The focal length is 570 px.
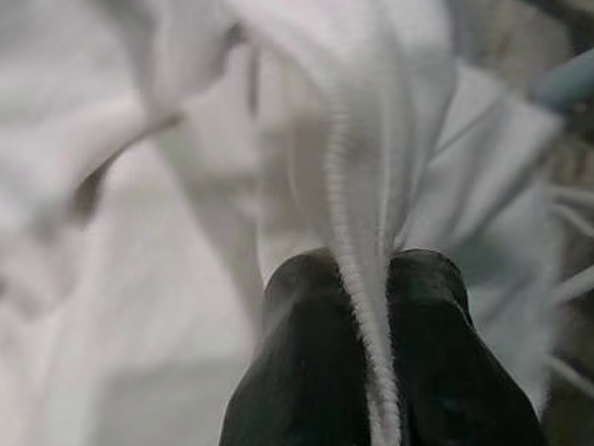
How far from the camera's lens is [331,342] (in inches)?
2.53

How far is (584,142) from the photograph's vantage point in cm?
94.4

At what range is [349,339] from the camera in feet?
0.213

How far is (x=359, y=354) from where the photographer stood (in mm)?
64

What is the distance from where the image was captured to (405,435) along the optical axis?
2.31 inches

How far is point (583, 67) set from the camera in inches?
34.32

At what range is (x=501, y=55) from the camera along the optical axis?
919mm

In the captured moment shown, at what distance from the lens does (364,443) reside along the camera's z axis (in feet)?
0.188

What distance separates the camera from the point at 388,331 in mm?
66
